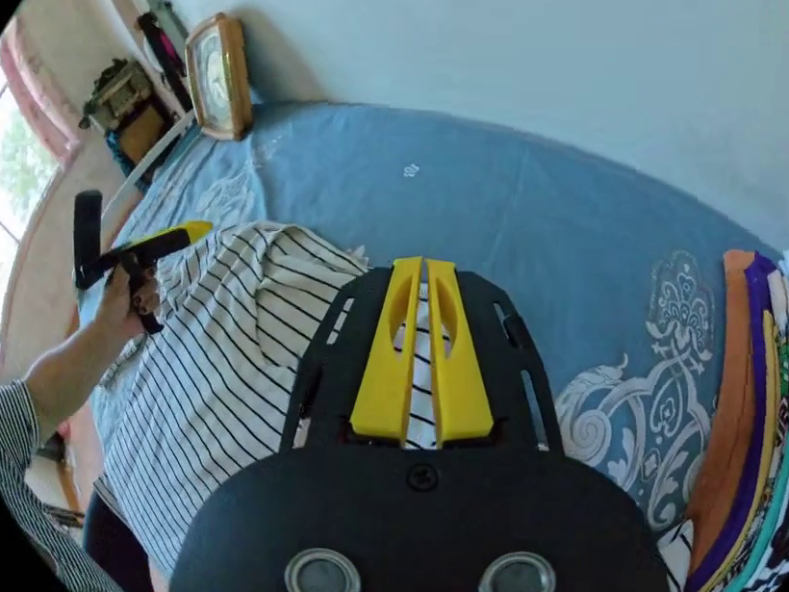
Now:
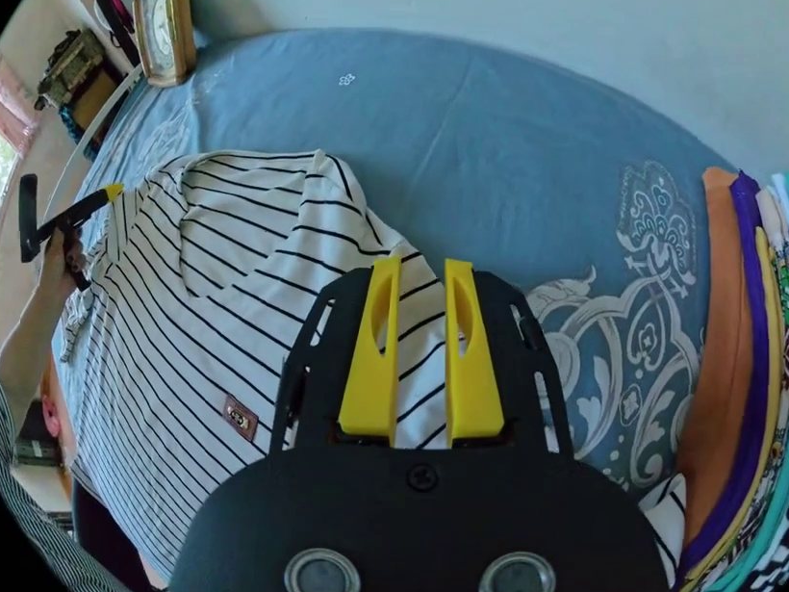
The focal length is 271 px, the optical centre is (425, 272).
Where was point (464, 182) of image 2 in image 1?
[522, 283]
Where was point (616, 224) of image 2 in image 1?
[646, 315]
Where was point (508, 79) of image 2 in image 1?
[555, 176]
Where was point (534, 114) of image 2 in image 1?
[579, 213]
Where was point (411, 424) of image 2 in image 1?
hidden
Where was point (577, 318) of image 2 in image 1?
[611, 398]
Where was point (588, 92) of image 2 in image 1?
[624, 185]
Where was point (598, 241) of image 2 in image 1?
[631, 331]
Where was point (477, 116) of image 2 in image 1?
[531, 218]
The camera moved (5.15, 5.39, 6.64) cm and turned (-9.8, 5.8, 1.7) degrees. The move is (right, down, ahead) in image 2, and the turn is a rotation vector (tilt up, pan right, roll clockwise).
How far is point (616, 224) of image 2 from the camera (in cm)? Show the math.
Same point in image 1: (646, 315)
Lens distortion: too large to triangulate
Depth: about 27.8 cm
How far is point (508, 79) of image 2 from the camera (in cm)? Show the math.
Same point in image 1: (555, 176)
Lens distortion: too large to triangulate
Depth: about 35.3 cm
